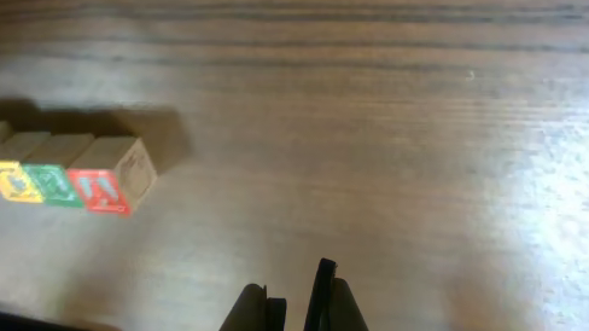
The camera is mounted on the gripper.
1. the depth at the spot at pixel (325, 247)? Answer in centimetres. Number only.
23.8
2. Which has the larger depth value, the spot at pixel (65, 237) or the spot at pixel (404, 56)?
spot at pixel (65, 237)
3. Distance between the spot at pixel (380, 298) and the spot at pixel (13, 100) please
Answer in centimetres. Number only.
25.5
